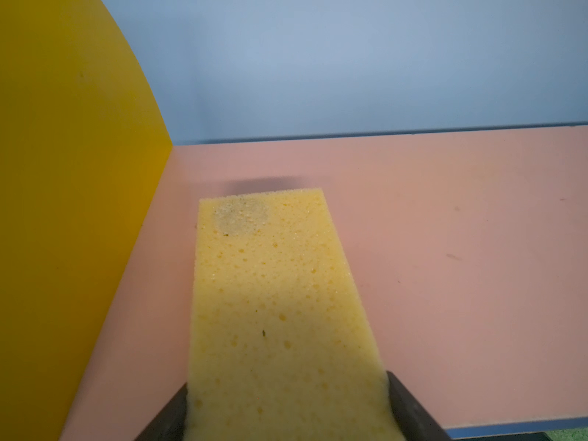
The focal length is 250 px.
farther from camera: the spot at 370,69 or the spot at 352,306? The spot at 370,69 is further away.
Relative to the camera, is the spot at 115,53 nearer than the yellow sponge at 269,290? no
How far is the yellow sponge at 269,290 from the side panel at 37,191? About 9.3 centimetres.
